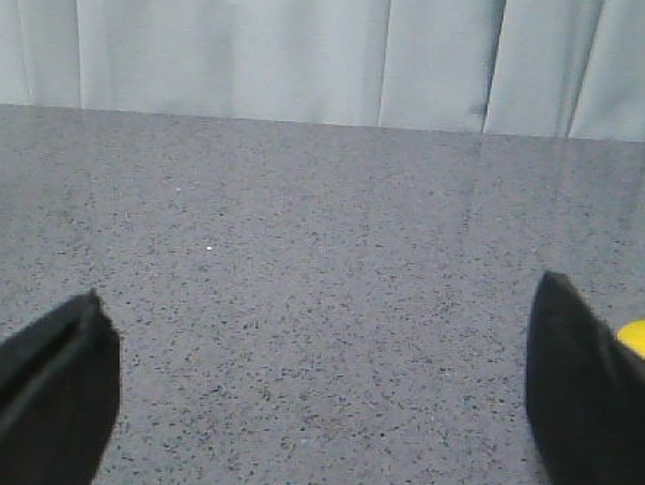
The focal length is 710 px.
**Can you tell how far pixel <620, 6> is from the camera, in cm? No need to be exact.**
Its depth is about 71 centimeters.

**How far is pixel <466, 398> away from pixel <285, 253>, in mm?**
My estimate is 185 millimeters.

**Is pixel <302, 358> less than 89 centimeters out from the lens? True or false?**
True.

